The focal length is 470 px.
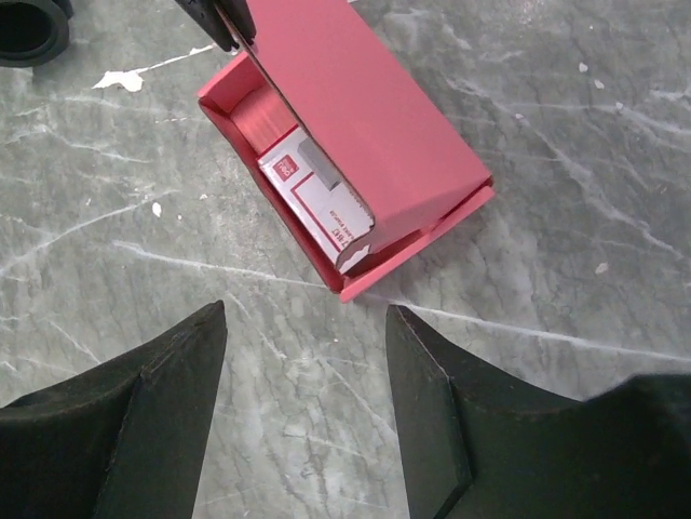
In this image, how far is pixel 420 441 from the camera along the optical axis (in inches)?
3.83

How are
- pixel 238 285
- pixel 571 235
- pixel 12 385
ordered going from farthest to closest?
1. pixel 12 385
2. pixel 238 285
3. pixel 571 235

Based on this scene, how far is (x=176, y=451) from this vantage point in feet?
0.317

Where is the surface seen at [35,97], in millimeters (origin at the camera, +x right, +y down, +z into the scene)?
(-195, -101, 282)

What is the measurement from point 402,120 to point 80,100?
0.701 ft

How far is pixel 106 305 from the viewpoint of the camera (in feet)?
0.850

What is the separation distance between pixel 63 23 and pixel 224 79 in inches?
4.69

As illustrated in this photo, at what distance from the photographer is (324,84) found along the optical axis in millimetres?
166

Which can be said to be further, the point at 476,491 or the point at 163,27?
the point at 163,27

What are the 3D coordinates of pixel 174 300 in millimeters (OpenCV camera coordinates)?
(-94, 22, 251)

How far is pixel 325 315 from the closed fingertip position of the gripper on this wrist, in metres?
0.087

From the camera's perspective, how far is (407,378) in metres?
0.111

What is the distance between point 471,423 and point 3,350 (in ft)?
1.001

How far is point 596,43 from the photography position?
22.1cm

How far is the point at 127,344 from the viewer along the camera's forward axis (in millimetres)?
255

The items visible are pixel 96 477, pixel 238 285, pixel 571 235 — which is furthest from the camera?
pixel 238 285

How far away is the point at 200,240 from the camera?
251mm

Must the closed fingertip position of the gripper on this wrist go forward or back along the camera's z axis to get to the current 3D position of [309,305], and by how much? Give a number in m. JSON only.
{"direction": "forward", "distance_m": 0.088}

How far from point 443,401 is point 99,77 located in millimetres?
288

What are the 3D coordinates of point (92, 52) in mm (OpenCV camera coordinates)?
(-154, -126, 276)

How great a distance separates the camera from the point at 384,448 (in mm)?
224

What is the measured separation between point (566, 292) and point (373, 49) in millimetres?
135

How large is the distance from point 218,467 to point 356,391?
84 mm

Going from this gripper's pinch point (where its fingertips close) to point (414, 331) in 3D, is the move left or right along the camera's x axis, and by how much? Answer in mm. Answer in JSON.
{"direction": "right", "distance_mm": 29}

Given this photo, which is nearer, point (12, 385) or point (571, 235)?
point (571, 235)

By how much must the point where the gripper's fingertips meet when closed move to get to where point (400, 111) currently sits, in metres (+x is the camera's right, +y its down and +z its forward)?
(0.033, -0.072, 0.024)

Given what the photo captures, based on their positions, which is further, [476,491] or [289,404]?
[289,404]
